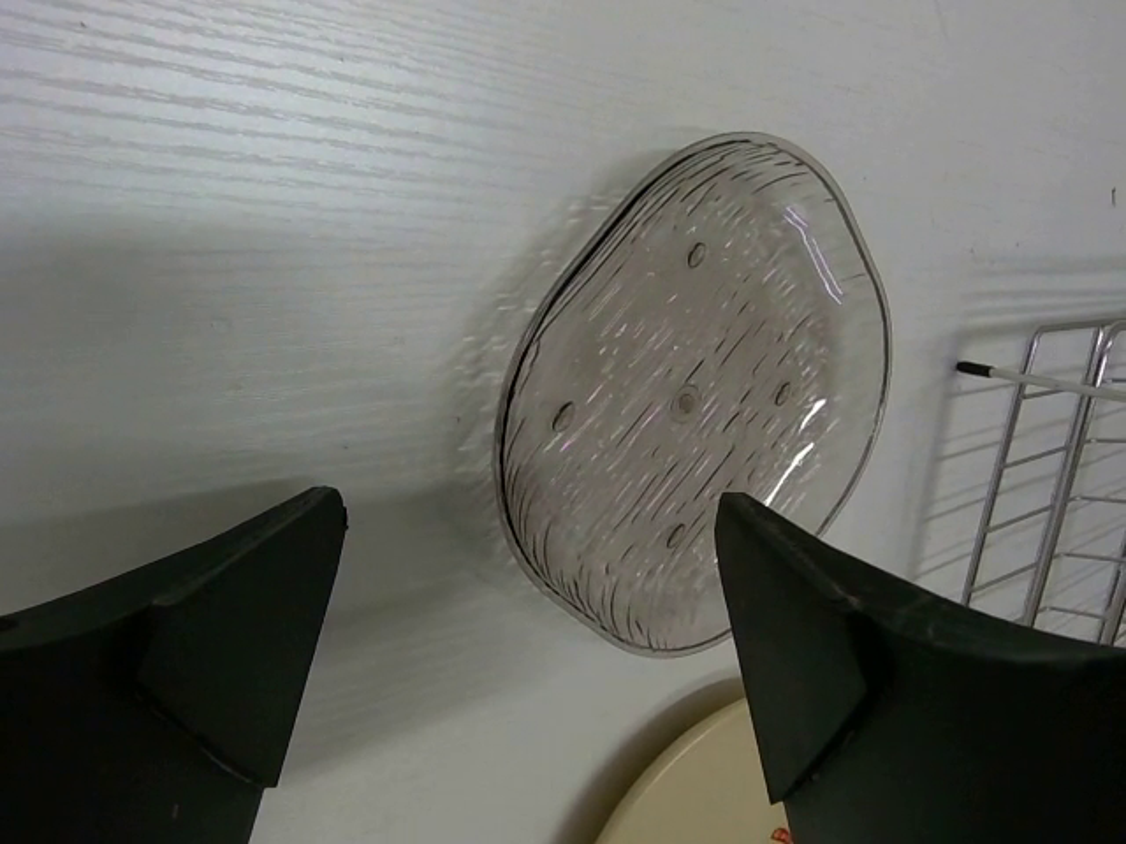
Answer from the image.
Query: Is the right half of the image free of the part of the dish rack located at (1033, 382)?
Result: no
Query: Assuming x increases rightward, does the dish rack located at (1033, 382) have a larger x-coordinate than the image's centre pixel?
Result: yes
